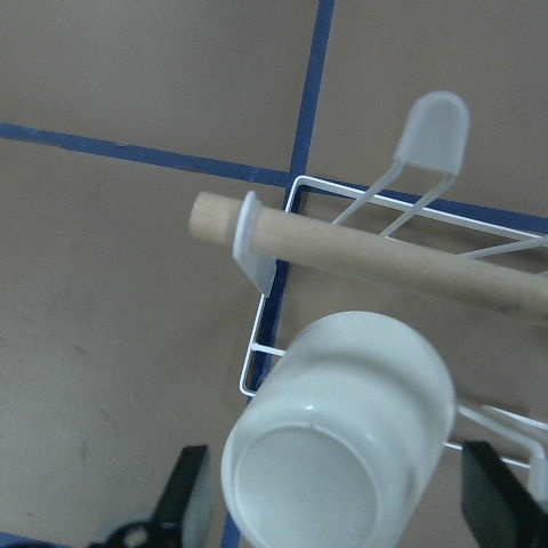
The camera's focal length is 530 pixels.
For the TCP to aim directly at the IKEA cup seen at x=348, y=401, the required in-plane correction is 0.5 centimetres to the right and 1.8 centimetres up.
